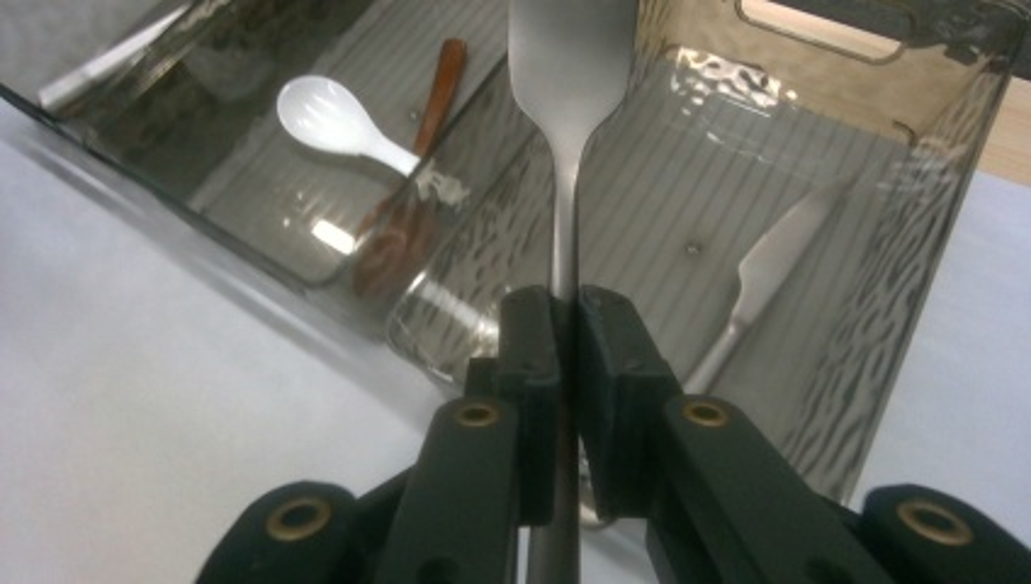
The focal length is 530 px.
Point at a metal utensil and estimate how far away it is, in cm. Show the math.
Location: (764, 268)
Edge pixels: (740, 264), (777, 290)
Apparent size = sqrt((777 - 740)**2 + (290 - 264)**2) = 45 px
Real size ~ 2.2 cm
Distance = focal length * real size / apparent size = 530 * 2.2 / 45 = 25.9 cm
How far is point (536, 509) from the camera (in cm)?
7.5
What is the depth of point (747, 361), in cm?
24.6
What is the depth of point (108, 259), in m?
0.307
